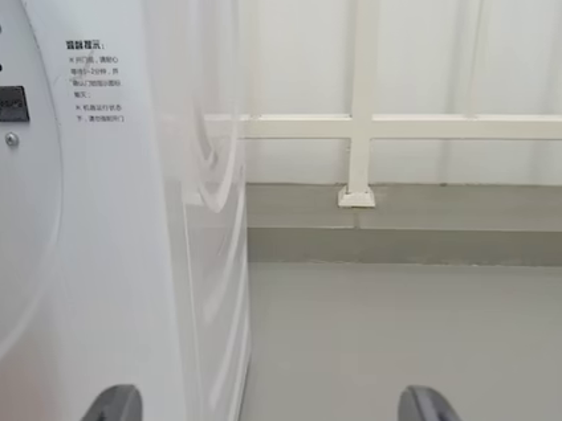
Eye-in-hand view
Relative to the camera, pixel (288, 99) sits at a depth of 4.7 feet.
The picture puts pixel (341, 20) at a depth of 4.5 feet.
The distance of pixel (375, 228) from the washing machine at (143, 223) is about 3.0 feet.
Pixel (375, 228) appears at a camera distance of 4.3 feet.
From pixel (288, 99) to pixel (415, 31) it is 0.9 feet.
